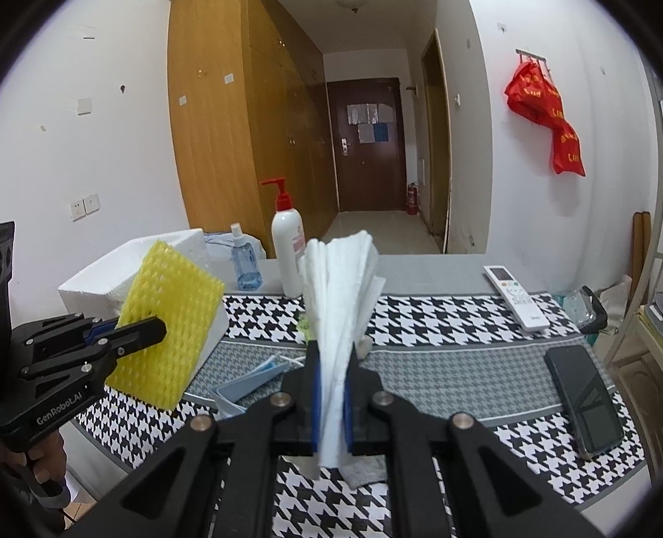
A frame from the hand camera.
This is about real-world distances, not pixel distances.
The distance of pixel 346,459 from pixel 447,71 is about 2.19 m.
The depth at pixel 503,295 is 0.36 m.
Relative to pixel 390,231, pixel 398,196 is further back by 0.70 m.
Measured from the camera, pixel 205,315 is 0.18 m away.
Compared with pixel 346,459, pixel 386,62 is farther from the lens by 2.74 m.
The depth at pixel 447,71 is 1.37 m.
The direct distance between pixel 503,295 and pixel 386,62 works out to 3.92 m.
